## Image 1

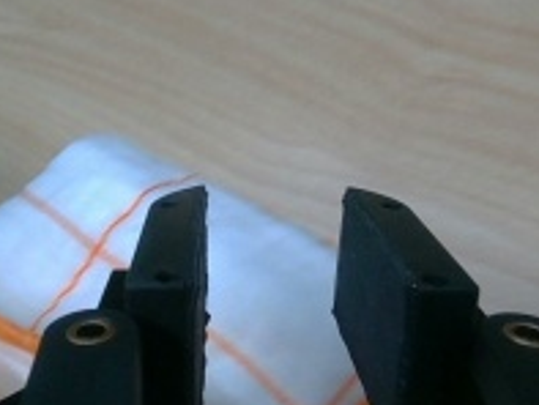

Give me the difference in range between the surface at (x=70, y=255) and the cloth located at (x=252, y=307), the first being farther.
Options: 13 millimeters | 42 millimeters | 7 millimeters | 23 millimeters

23 millimeters

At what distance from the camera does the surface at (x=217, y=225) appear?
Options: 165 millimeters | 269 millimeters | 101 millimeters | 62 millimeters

165 millimeters

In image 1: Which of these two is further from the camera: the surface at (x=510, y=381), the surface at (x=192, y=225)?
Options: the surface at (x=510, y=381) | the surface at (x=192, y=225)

the surface at (x=192, y=225)

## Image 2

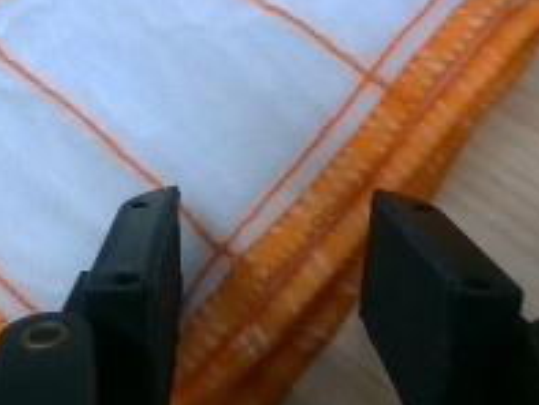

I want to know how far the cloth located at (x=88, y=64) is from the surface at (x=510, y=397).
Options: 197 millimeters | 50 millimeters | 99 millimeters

99 millimeters

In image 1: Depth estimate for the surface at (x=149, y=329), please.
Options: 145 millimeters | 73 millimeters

73 millimeters

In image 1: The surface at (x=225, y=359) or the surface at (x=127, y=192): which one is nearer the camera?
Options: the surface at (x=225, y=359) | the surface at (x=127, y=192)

the surface at (x=225, y=359)

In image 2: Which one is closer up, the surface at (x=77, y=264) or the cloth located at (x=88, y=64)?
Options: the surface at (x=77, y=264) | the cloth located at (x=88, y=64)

the surface at (x=77, y=264)

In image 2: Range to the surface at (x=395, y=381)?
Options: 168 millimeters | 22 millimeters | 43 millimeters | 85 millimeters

85 millimeters

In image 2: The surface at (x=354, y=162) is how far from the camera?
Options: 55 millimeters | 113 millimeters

113 millimeters

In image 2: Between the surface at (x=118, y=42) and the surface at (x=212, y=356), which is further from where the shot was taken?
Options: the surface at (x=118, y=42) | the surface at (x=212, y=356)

the surface at (x=118, y=42)

